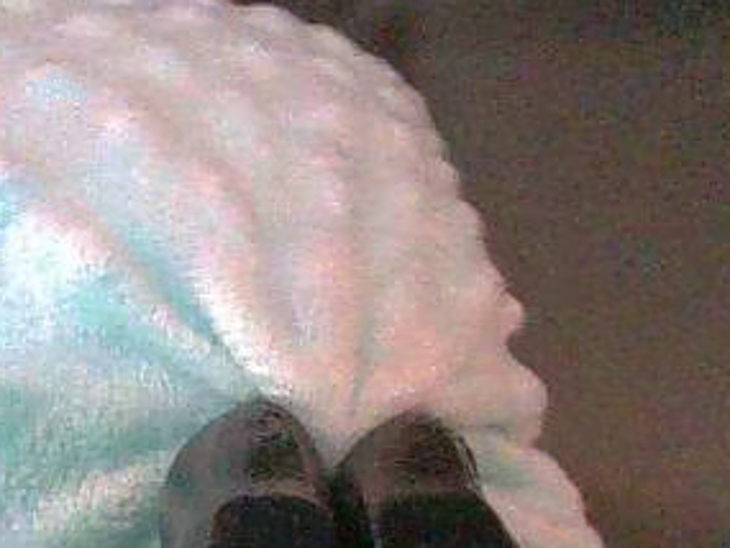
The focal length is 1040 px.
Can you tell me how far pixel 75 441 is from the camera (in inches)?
4.00

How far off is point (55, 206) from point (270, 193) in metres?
0.03

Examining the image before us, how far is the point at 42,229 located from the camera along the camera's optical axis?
11.5 cm

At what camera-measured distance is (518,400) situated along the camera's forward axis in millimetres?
125

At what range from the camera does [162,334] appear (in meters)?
0.11

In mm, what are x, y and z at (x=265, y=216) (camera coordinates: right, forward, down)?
(-12, 121, -6)

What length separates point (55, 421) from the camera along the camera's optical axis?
4.04 inches

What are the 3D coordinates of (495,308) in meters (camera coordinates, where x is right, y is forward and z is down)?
(0.016, 0.132, 0.005)

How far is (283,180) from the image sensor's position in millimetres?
129

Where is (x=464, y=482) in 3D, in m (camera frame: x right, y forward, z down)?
(0.008, 0.082, 0.016)

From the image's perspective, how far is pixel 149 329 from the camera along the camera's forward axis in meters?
0.11

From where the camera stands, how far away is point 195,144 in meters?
0.13

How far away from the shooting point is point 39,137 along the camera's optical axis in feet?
0.42
